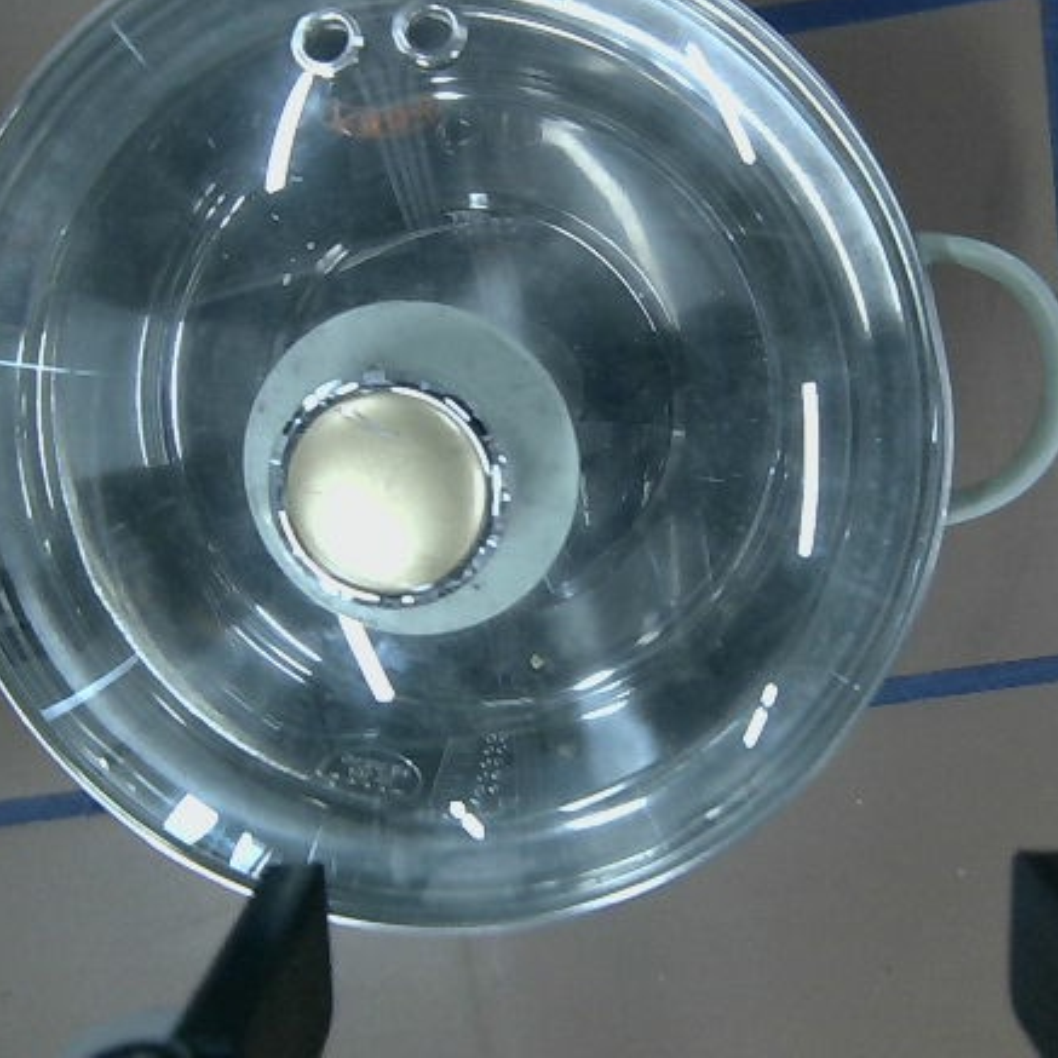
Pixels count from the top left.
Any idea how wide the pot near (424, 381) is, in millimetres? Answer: Something like 249 millimetres.
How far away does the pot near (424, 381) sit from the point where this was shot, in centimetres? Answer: About 21.7 centimetres.
